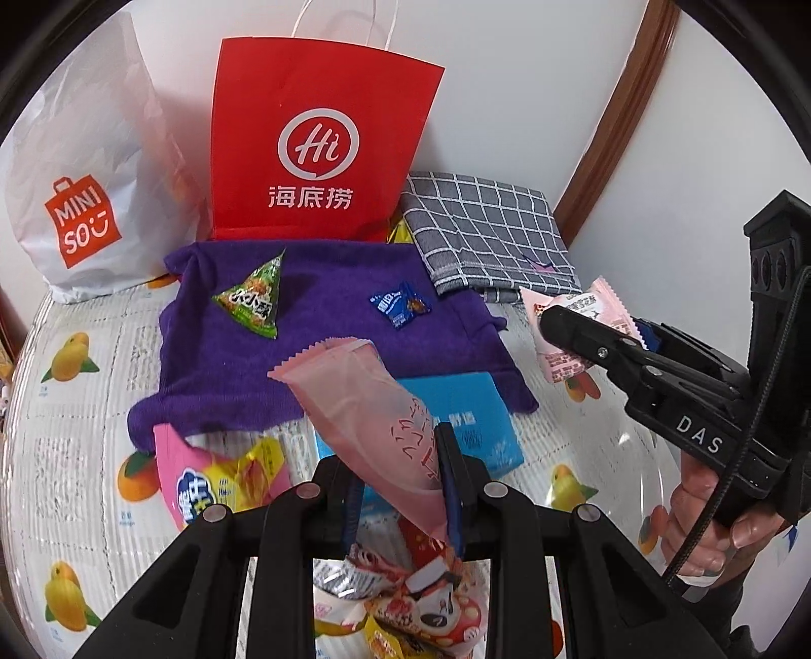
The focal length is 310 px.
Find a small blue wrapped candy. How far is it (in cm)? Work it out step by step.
Pixel: (400, 304)
Edges: (392, 290), (409, 322)
Span in pixels = √((409 - 392)² + (322 - 290)²) = 36 px
Physical span ≈ 4.1 cm
Depth = focal length × physical span / span in pixels = 310 × 4.1 / 36 = 35.3 cm
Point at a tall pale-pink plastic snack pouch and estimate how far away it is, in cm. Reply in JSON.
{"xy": [365, 400], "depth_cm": 9.0}
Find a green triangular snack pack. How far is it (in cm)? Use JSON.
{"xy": [253, 299], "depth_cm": 26.0}
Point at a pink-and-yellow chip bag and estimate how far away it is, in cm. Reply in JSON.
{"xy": [213, 481], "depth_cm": 14.0}
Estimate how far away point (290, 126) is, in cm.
23.1
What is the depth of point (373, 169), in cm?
30.4
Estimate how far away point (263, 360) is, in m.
0.27
